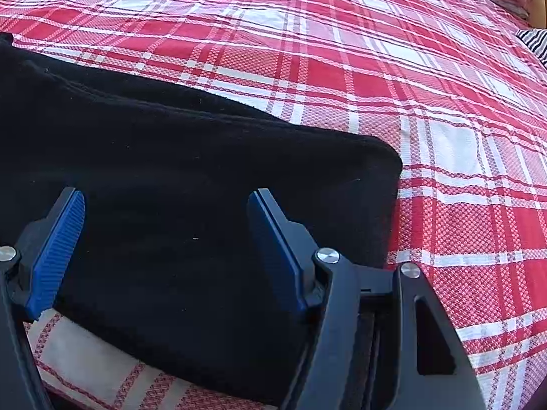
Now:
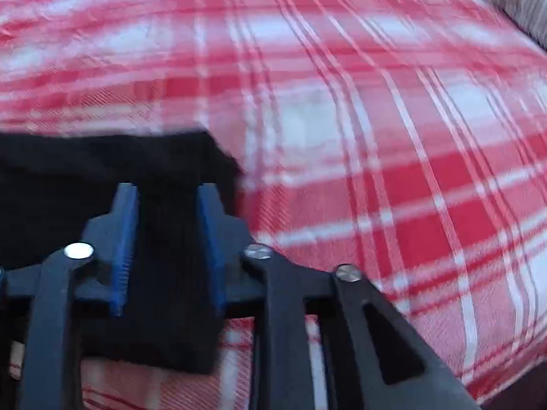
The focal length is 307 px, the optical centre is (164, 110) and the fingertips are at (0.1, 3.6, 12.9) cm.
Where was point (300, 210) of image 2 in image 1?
[452, 230]
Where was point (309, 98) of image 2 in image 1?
[455, 126]
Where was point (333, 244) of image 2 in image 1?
[479, 271]
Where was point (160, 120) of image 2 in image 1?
[305, 103]
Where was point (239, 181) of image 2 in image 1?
[398, 186]
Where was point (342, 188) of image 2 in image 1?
[485, 217]
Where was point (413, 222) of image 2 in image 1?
[535, 265]
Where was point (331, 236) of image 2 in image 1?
[477, 263]
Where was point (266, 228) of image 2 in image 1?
[424, 243]
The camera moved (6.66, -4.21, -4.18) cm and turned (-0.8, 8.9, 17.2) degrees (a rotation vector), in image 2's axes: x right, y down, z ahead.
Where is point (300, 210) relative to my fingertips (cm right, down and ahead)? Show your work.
In image 1: (452, 230)
Lens distortion: too large to triangulate
Depth by eye ~ 16.0 cm
Right of the camera ~ 8.0 cm
Down from the camera ~ 5.9 cm
From the fingertips = (right, down, depth) - fingertips = (8.0, 5.9, 16.0) - (0.1, 3.6, 12.9) = (7.9, 2.3, 3.1) cm
Between the fingers? no
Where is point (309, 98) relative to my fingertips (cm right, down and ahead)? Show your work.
In image 1: (455, 126)
Lens distortion: too large to triangulate
Depth by eye ~ 22.1 cm
Right of the camera ~ 11.4 cm
Down from the camera ~ -0.9 cm
From the fingertips = (right, down, depth) - fingertips = (11.4, -0.9, 22.1) - (0.1, 3.6, 12.9) = (11.3, -4.5, 9.2) cm
Between the fingers? no
